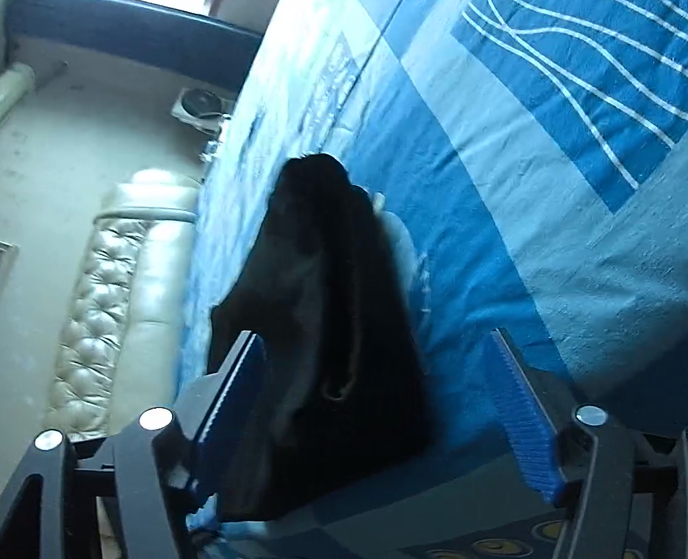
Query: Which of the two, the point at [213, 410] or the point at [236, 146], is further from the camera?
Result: That would be the point at [236, 146].
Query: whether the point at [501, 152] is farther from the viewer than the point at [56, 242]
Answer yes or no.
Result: no
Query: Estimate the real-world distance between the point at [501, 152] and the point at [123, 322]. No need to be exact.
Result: ~172 cm
